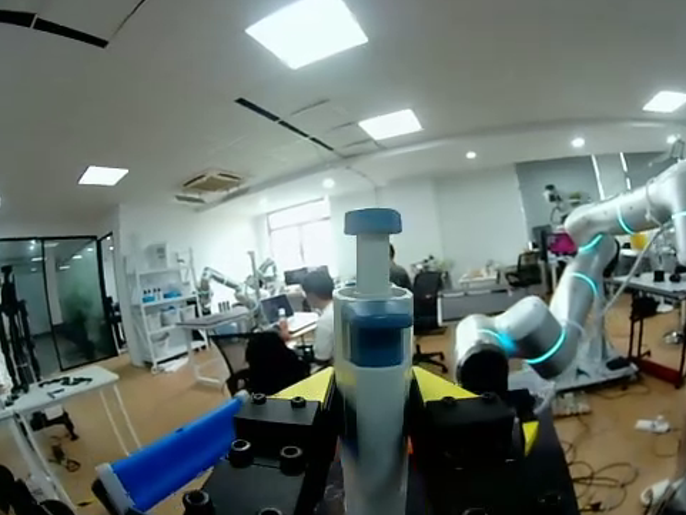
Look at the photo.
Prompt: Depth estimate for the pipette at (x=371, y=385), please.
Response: ~0.08 m

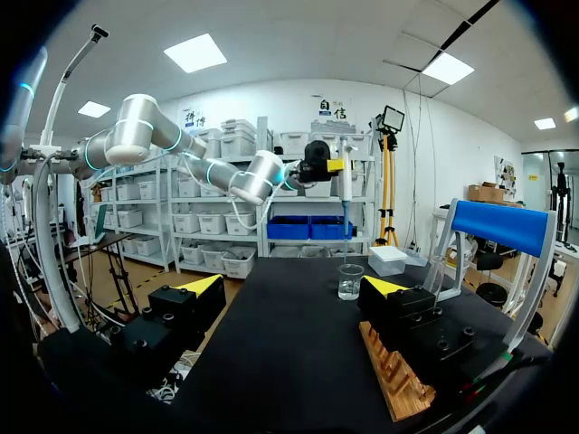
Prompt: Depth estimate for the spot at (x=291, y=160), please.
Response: ~2.03 m

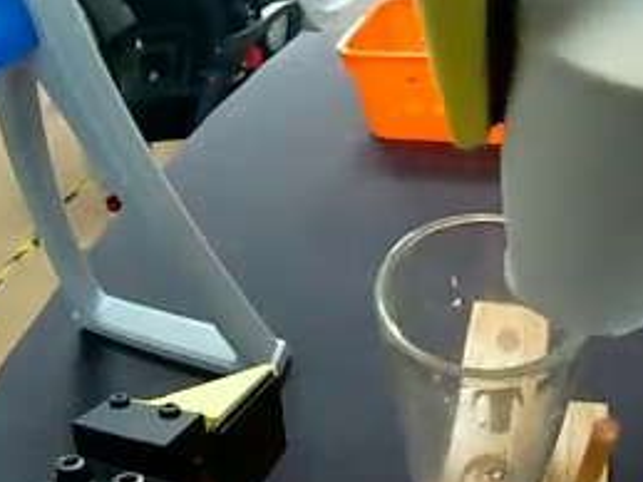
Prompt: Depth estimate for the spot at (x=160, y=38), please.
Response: ~1.19 m

